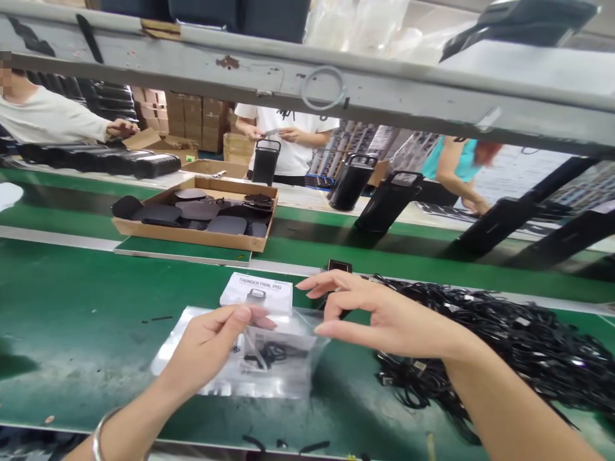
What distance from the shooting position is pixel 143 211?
435mm

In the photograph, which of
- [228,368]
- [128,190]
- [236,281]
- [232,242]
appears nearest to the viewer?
[228,368]

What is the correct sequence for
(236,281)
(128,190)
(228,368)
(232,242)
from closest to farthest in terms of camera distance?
(228,368) < (236,281) < (232,242) < (128,190)

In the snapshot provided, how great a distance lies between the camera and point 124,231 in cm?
39.5

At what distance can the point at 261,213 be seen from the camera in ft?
1.808

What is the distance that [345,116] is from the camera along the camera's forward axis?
1.890ft

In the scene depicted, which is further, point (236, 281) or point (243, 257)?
point (243, 257)

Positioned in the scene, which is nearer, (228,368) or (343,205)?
(228,368)

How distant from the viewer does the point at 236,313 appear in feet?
0.622

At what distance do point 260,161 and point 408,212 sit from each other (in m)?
0.776

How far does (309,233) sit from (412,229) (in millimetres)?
430

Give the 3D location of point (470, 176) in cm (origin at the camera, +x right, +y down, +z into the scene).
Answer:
(84.2, -37.9, 119.8)

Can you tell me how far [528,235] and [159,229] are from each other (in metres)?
1.560

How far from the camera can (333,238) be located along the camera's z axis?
0.959 m

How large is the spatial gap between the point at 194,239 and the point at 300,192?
2.301 feet

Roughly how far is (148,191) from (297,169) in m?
0.688

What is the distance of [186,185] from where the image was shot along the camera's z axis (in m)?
0.683

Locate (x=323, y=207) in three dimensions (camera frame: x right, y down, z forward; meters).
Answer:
(0.066, -0.135, 0.902)

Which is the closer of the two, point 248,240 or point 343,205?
point 248,240

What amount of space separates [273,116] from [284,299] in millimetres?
986

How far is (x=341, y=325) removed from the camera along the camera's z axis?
175 millimetres

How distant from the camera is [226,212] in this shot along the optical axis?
20.02 inches

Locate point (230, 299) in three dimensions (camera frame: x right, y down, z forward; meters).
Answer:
(-0.135, 0.160, 0.335)
